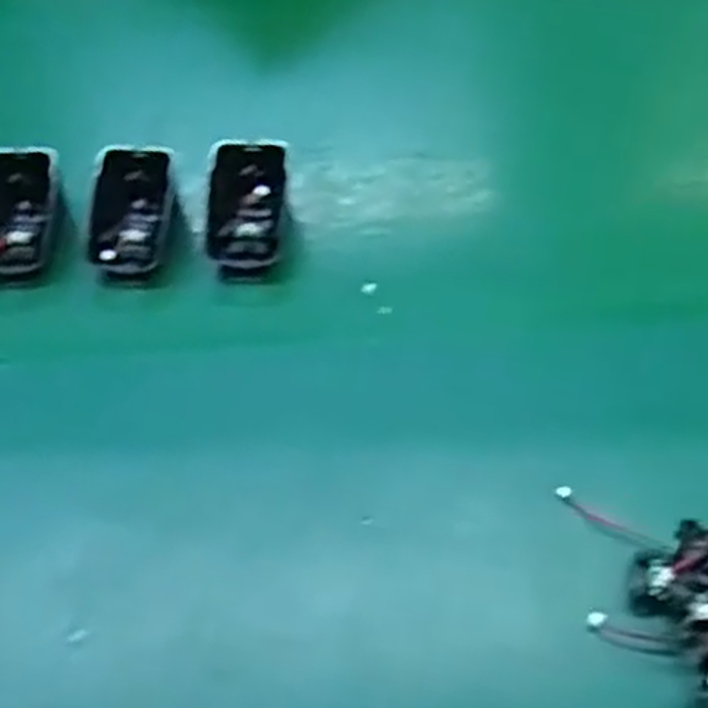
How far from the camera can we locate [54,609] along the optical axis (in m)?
0.45

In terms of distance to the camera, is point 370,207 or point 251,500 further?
point 370,207

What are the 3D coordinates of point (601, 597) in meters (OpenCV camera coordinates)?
(0.103, 0.100, 0.427)

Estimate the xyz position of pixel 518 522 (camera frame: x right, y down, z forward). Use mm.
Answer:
(72, 73, 447)

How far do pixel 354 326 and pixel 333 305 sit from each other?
0.02 m

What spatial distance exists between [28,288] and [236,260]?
0.373 feet

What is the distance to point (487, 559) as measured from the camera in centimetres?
44.0

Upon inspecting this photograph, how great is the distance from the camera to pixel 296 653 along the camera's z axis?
0.43 metres

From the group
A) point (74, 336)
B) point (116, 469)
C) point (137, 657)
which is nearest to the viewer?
point (137, 657)

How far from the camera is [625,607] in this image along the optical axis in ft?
1.39

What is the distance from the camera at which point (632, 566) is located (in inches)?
16.95

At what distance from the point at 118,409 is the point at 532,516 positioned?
206 mm

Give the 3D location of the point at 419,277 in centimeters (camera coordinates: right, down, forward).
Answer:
(3.5, -4.1, 53.3)

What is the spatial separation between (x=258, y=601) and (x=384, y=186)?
0.24m

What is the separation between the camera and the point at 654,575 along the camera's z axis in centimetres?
41.4

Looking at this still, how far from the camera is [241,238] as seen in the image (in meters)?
0.54

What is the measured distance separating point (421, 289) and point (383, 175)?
0.09 metres

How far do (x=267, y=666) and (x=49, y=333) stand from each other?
21.3 centimetres

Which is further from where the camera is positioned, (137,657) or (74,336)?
(74,336)

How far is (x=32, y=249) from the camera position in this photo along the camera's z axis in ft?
1.79

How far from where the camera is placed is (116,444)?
0.49 meters

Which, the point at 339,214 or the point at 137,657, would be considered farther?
the point at 339,214

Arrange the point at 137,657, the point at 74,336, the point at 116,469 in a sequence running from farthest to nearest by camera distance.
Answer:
the point at 74,336 > the point at 116,469 > the point at 137,657
